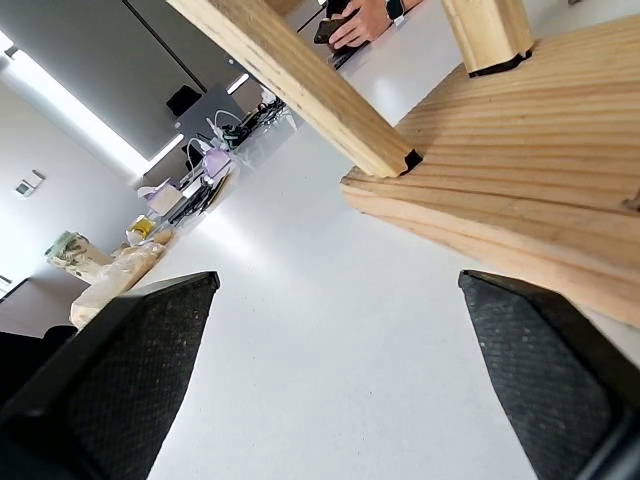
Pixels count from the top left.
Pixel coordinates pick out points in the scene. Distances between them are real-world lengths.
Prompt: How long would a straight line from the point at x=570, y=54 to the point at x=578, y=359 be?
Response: roughly 7.3 in

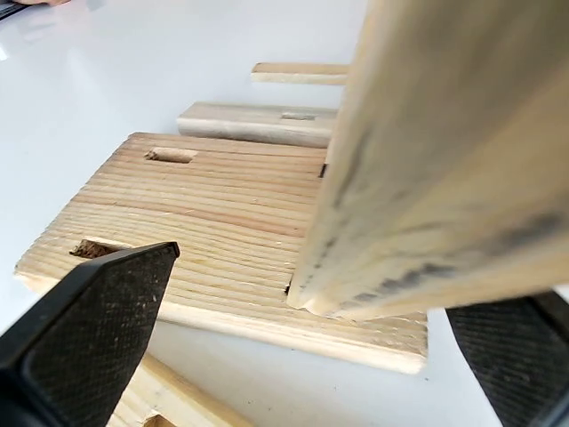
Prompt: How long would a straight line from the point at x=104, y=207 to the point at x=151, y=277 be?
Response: roughly 4.6 in

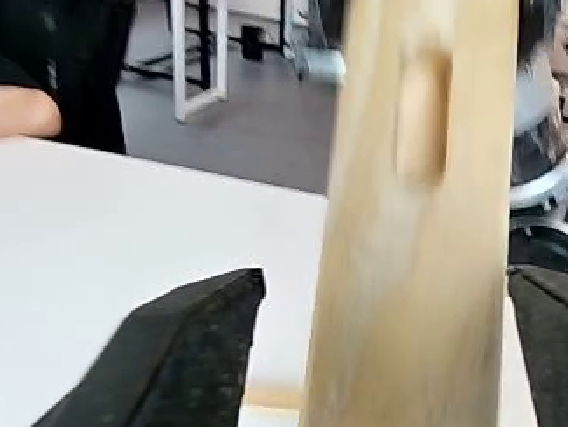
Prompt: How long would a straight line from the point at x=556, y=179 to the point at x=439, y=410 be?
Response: roughly 11.3 in

